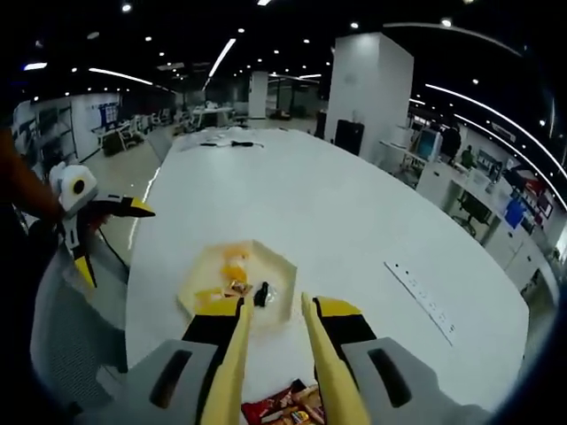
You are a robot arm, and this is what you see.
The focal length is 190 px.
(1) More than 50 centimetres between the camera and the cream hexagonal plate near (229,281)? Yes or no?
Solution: No
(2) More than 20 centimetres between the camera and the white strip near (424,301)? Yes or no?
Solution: Yes
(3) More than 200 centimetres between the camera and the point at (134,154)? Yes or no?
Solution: Yes
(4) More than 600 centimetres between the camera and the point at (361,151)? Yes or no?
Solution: No
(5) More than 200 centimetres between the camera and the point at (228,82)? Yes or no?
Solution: Yes
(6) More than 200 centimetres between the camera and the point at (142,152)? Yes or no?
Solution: Yes
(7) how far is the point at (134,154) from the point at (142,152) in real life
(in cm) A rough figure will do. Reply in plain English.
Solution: About 26 centimetres, straight-line.
